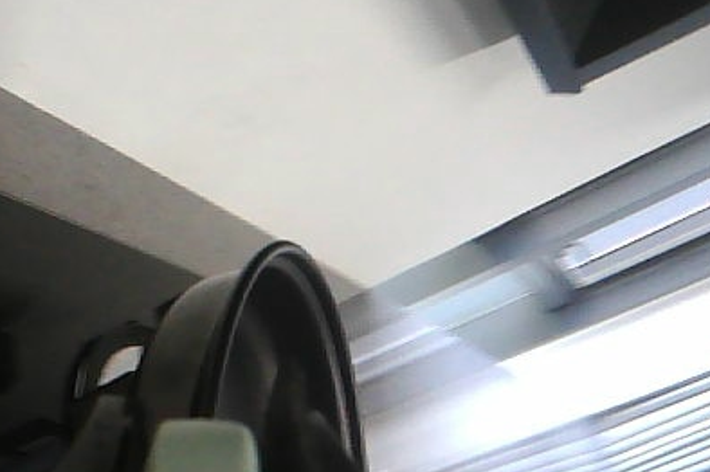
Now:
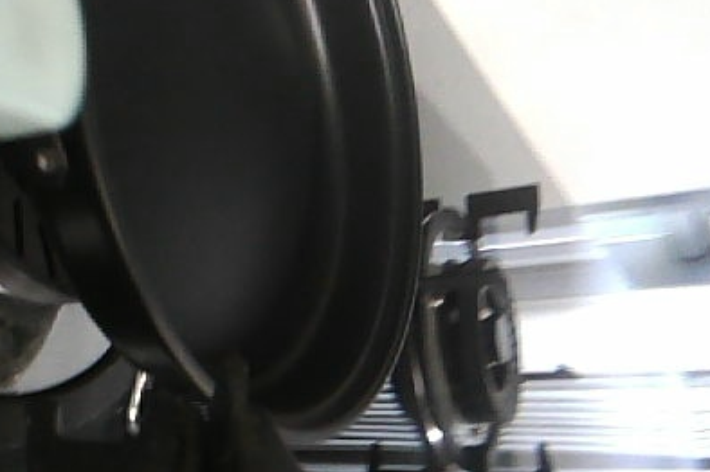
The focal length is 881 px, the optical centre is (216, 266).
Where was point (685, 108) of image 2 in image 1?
[408, 183]
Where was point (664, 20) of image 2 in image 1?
[323, 113]
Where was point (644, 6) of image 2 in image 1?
[295, 106]
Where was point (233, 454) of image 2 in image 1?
on the gripper
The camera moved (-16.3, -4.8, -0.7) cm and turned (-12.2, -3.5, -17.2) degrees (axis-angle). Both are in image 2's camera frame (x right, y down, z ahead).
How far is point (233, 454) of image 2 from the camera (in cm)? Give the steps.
Match in image 1: it moves with the camera, so can't triangulate
Estimated depth ≈ 10.2 cm
